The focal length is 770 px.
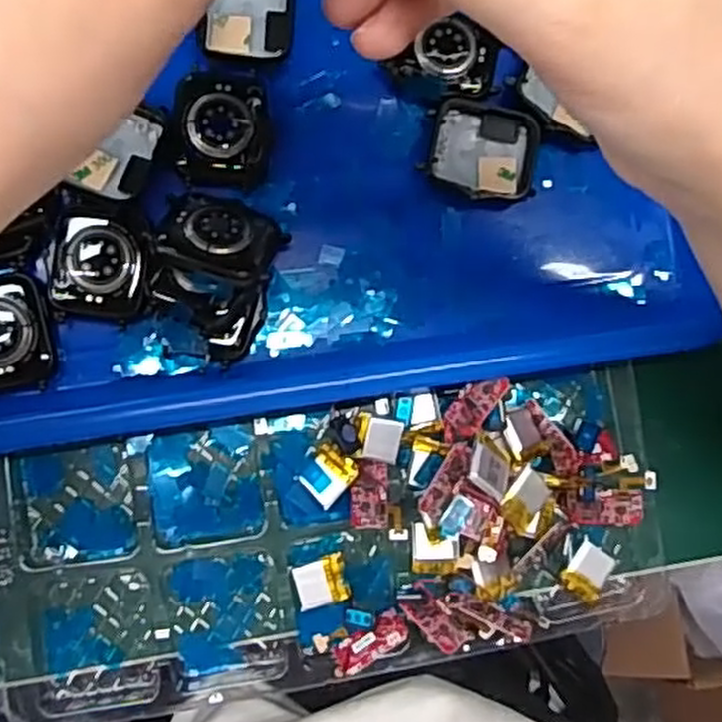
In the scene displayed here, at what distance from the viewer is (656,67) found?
5.86 inches

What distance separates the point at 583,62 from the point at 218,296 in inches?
6.49

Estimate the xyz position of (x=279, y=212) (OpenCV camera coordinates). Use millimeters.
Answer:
(-32, -58, 304)

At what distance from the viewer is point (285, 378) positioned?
30.1cm

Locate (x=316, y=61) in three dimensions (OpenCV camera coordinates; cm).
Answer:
(-1.8, -11.9, 30.8)

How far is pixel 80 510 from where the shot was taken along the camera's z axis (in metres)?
0.30

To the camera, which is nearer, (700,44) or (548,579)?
(700,44)

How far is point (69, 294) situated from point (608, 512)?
0.23 m

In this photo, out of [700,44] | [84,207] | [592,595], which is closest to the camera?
[700,44]

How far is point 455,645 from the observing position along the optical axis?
0.983 feet

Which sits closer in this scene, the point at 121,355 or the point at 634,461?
the point at 121,355

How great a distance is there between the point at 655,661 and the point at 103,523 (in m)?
0.67

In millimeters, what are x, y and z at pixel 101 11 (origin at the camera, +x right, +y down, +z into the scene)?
(-38, -50, 112)

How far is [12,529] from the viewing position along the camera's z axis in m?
0.29

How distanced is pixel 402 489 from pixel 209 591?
0.09 meters

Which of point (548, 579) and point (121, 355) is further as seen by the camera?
point (548, 579)

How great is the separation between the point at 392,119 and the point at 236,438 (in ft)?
0.47

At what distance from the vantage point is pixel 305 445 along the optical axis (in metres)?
0.31

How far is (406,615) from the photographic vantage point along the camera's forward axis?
0.999 ft

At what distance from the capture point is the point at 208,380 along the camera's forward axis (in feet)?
0.96

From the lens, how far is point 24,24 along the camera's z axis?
4.24 inches

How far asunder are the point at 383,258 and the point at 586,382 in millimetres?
103

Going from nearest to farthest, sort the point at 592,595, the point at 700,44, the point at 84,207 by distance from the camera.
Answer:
the point at 700,44
the point at 84,207
the point at 592,595
